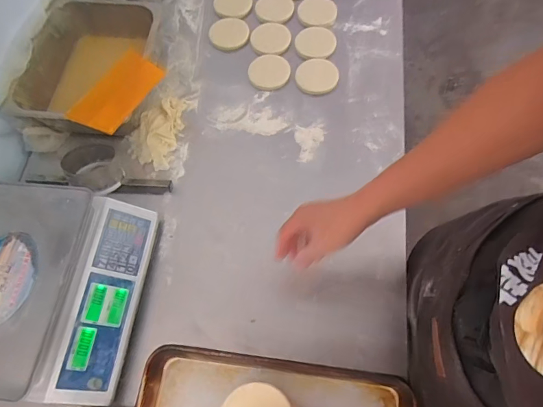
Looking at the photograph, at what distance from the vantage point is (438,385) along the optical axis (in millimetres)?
489

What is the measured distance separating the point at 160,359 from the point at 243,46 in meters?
0.74

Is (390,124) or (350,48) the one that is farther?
(350,48)

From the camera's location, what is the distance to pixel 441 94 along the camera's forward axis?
181.3 cm

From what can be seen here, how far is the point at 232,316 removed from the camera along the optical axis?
0.71 metres

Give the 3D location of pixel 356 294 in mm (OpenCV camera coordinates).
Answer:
(154, 167, 708)

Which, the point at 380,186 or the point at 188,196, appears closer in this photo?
the point at 380,186

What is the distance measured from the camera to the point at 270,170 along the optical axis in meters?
0.80

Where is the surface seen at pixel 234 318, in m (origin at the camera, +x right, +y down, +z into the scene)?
(-0.067, 0.207, 0.709)

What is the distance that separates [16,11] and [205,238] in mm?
1194

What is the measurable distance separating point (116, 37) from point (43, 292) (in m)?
0.63

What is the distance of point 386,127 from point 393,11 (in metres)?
0.36

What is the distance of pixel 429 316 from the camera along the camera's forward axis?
1.672 ft

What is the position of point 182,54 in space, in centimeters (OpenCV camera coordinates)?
(-21.7, -36.6, 97.1)

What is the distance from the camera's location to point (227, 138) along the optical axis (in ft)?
2.81

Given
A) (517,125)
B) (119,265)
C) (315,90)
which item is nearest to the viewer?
(517,125)

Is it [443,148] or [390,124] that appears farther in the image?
[390,124]

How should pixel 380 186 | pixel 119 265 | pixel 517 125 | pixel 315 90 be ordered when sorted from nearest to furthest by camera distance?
pixel 517 125 < pixel 380 186 < pixel 119 265 < pixel 315 90

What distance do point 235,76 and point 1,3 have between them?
0.97 meters

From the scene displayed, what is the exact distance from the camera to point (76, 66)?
97.4cm

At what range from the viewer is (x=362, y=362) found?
665mm

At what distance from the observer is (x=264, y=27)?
980 mm

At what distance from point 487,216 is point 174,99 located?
68.8 centimetres
